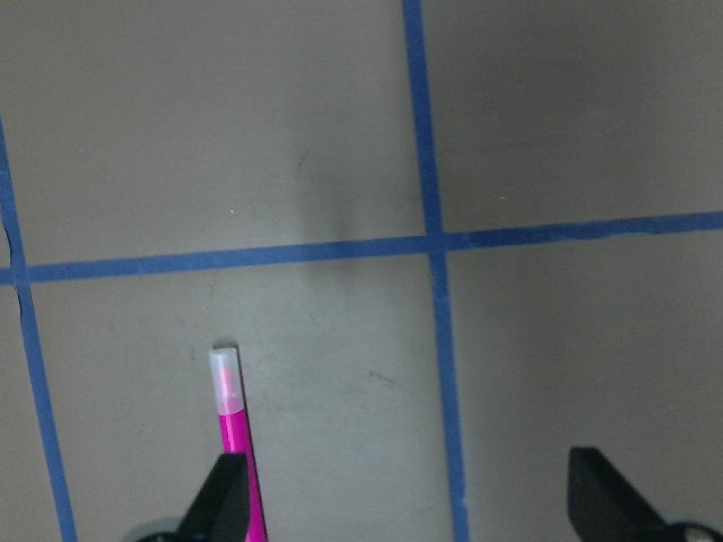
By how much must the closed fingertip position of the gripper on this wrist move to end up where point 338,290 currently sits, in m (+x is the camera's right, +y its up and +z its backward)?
(-0.028, 0.047, -0.132)

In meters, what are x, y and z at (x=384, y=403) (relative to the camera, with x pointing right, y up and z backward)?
(0.010, -0.077, -0.301)

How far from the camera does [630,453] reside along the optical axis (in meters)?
0.302

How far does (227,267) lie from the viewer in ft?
0.961

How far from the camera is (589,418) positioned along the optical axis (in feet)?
0.982

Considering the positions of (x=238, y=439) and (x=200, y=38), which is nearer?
(x=200, y=38)

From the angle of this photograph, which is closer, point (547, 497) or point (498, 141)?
point (498, 141)

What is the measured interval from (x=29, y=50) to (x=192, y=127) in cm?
9.8

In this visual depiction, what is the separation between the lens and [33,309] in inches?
11.84

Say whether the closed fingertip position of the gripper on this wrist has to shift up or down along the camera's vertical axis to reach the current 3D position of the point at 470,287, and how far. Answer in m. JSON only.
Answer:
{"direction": "up", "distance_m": 0.049}

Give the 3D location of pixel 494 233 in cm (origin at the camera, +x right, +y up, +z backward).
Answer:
(7.0, 2.0, -28.6)

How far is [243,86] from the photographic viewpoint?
0.280 metres

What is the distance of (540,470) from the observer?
0.998 feet

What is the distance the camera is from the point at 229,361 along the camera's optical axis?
0.979 ft

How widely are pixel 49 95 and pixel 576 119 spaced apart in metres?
0.286

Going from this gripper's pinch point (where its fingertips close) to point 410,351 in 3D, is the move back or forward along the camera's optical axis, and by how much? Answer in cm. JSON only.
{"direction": "forward", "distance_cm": 13.6}

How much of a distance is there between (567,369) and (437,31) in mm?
198

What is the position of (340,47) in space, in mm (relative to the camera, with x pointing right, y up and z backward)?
(-14, 118, -276)

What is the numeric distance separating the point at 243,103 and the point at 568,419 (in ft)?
0.833

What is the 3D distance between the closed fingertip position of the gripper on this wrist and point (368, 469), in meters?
0.157

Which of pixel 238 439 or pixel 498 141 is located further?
pixel 238 439

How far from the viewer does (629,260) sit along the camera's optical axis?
0.938 feet

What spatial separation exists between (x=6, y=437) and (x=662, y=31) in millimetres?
435

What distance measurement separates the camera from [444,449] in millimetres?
304

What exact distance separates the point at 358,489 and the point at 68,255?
215mm
